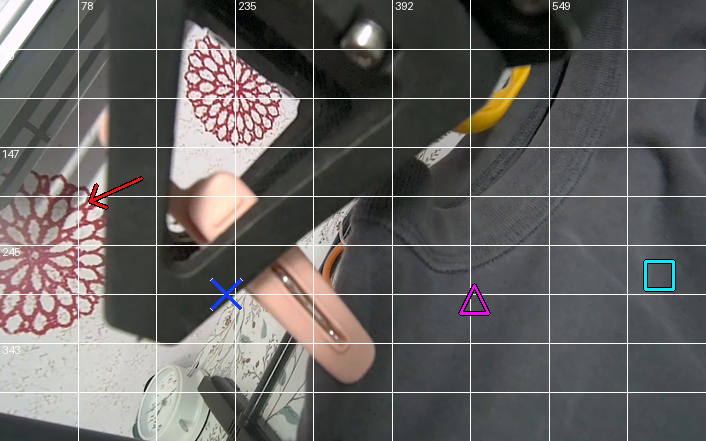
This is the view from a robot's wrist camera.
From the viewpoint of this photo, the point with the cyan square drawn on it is 0.16 m away.
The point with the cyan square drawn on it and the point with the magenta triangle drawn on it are 0.08 m apart.
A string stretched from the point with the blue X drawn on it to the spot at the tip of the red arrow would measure 0.53 m.
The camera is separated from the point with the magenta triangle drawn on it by 0.14 m.
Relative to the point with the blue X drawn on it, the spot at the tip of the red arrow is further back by 0.41 m.
